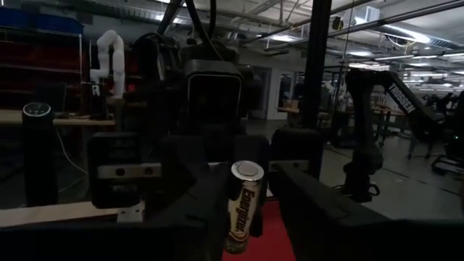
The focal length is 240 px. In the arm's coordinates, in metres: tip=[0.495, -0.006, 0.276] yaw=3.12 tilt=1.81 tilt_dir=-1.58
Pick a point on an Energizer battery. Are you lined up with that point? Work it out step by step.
Energizer battery: at (241, 206)
Going straight down, the gripper lands at: (252, 221)
Error right in the picture ≈ -0.007 m
Error up in the picture ≈ -0.011 m (as if seen from straight overhead; perspective puts the point's pixel above the landing spot)
Picture right, in the arm's axes = (cos(yaw), sin(yaw)) = (cos(3.12), sin(3.12)) = (-1.000, 0.022)
Picture up, in the arm's axes = (-sin(yaw), cos(yaw)) = (-0.022, -1.000)
Move = error right × picture right + error up × picture up = -0.007 × (-1.000, 0.022) + (-0.011) × (-0.022, -1.000) = (0.007, 0.011) m
Goal = tip + move = (0.495, -0.006) + (0.007, 0.011) = (0.502, 0.005) m
Length of the move = √(0.007² + 0.011²) = 0.013 m
Lined up (within 0.02 m)? 0.013 < 0.02, so yes
